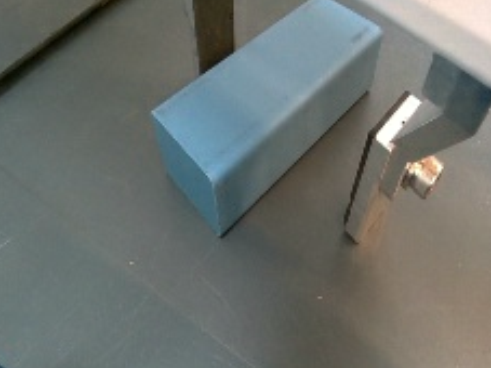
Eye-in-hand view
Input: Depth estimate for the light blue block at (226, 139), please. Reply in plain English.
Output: Close to 121 mm.
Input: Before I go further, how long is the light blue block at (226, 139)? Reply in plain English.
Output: Best guess, 100 mm.
